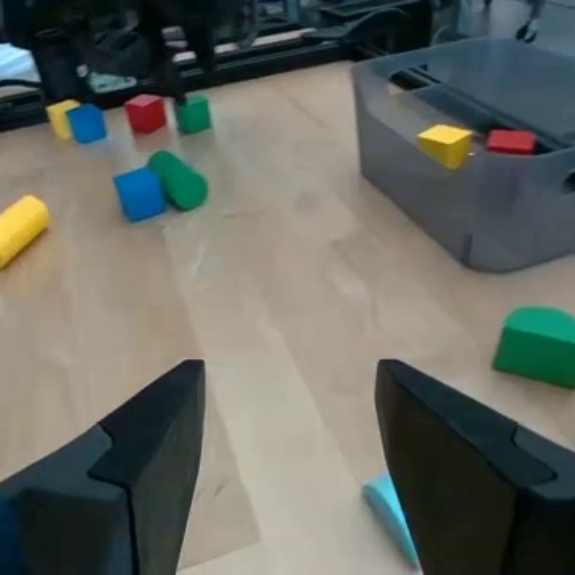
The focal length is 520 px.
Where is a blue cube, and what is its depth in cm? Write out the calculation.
Position in the image: (138, 184)
Endpoints: (133, 172), (148, 216)
Span in pixels = √((148 - 133)² + (216 - 172)²) = 46 px
Physical span ≈ 3.6 cm
Distance = focal length × physical span / span in pixels = 520 × 3.6 / 46 = 40.7 cm
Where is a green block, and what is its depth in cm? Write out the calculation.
Position in the image: (547, 342)
Endpoints: (537, 379), (556, 309)
Span in pixels = √((556 - 537)² + (379 - 309)²) = 73 px
Physical span ≈ 3.5 cm
Distance = focal length × physical span / span in pixels = 520 × 3.5 / 73 = 24.9 cm
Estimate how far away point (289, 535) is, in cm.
20.9
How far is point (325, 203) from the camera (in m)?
0.407
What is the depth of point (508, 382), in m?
0.255
